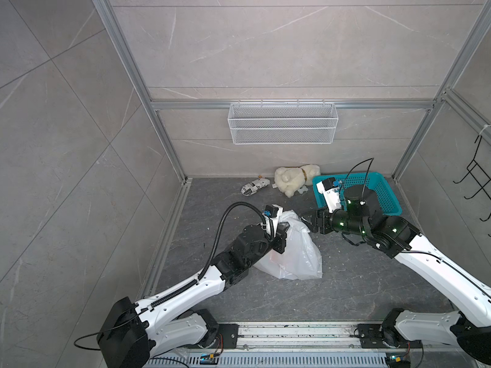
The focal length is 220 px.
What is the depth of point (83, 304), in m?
0.656
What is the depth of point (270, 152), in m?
1.153
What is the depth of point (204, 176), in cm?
126.2
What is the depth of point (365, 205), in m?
0.490
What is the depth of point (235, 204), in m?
0.563
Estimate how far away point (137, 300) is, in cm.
44.2
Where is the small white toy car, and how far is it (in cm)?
(250, 188), 113.0 cm
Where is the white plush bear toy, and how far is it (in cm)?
(288, 180), 106.5 cm
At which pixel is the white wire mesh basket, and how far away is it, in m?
(292, 127), 0.957 m
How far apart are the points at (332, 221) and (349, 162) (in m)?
0.695
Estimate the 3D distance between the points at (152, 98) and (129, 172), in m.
0.331
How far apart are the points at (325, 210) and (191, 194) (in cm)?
82.4
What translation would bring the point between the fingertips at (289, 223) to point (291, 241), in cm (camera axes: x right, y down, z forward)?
0.5, 6.2, 1.8
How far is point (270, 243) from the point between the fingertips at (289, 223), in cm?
12.3
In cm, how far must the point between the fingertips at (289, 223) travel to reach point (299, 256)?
13.7
